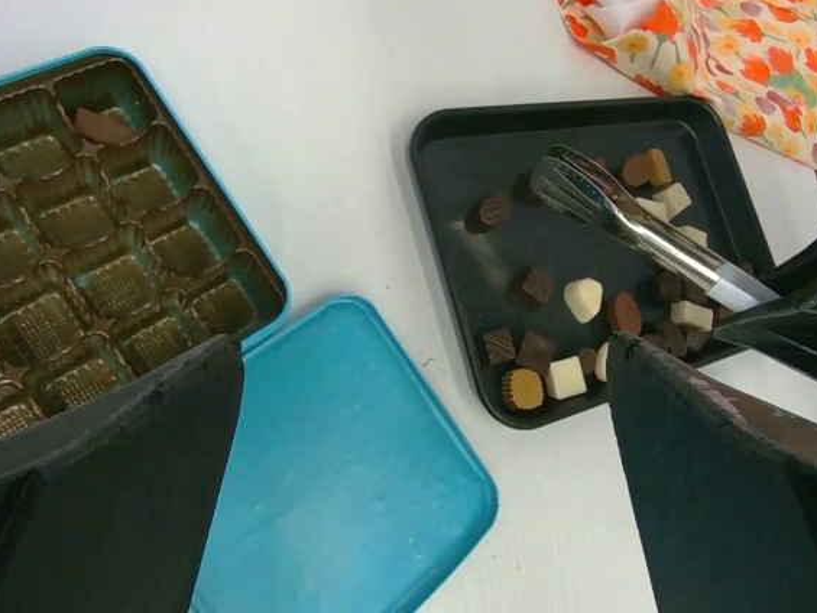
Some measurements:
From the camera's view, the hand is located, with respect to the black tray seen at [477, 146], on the left.
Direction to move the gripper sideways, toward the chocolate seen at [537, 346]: right.
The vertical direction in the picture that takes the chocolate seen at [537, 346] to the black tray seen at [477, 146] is up.
